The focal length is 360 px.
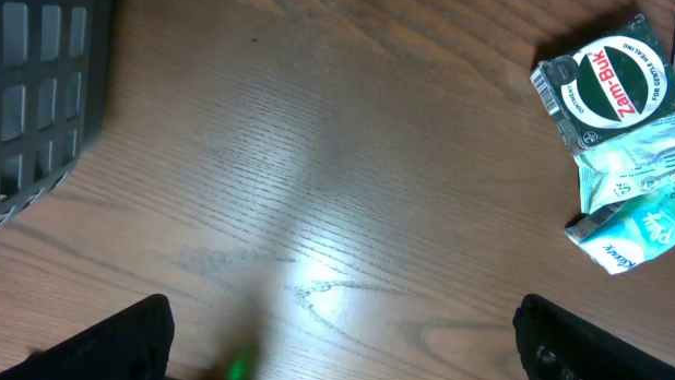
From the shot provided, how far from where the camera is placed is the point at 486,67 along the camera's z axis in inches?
9.47

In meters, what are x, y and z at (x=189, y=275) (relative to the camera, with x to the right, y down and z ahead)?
(-0.132, 0.076, 0.315)

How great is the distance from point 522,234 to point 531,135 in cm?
8.3

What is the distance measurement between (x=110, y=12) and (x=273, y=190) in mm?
162

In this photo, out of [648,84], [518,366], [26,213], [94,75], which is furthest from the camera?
[518,366]

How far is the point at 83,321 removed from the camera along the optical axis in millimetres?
340

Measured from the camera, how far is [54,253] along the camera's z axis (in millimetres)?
310

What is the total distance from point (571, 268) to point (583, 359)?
0.281 metres

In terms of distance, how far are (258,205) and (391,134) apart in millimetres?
119

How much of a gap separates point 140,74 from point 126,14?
0.038m

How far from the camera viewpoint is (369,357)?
0.349m

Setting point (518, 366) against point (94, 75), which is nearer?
point (94, 75)

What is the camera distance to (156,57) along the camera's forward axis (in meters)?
0.244

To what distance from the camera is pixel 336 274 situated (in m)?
0.311

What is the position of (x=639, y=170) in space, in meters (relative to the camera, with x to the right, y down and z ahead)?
(0.200, -0.013, 0.231)

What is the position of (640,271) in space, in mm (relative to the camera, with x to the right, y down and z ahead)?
(262, 70, 301)

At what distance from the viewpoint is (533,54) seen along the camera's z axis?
23.6cm

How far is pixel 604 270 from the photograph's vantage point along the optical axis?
0.989ft

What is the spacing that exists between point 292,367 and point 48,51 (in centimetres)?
32.2

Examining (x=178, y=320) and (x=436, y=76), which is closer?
(x=436, y=76)

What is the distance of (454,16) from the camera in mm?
229

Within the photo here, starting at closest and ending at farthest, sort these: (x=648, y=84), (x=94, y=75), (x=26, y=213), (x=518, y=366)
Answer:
(x=648, y=84) < (x=94, y=75) < (x=26, y=213) < (x=518, y=366)

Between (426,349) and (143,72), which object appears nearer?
(143,72)
